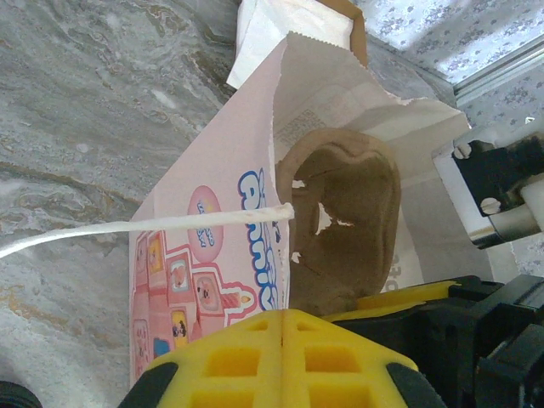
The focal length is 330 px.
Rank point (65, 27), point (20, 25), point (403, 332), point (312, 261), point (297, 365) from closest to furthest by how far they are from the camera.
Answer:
point (297, 365) < point (403, 332) < point (312, 261) < point (20, 25) < point (65, 27)

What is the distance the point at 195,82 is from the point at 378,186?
0.33 metres

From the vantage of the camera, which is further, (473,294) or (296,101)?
(296,101)

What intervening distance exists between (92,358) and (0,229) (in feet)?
0.47

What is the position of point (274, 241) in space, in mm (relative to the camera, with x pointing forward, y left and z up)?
(103, 0, -11)

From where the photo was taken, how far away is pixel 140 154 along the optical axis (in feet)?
1.24

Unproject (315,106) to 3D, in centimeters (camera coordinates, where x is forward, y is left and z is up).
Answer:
(16.1, -1.9, 4.7)

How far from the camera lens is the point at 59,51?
1.184 ft

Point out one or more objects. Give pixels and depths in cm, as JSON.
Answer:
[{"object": "bag", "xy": [212, 238], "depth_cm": 14.8}]

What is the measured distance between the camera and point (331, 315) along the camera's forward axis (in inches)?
6.50

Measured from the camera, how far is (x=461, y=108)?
87.2 centimetres

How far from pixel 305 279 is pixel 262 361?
12.4 centimetres

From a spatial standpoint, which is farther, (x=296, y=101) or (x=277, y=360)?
(x=296, y=101)

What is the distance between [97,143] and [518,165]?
1.230 feet

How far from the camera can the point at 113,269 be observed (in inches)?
13.15

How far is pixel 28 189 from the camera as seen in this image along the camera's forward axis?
0.32 m

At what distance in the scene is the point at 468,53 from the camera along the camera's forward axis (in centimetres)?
75.2

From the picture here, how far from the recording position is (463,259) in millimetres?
185
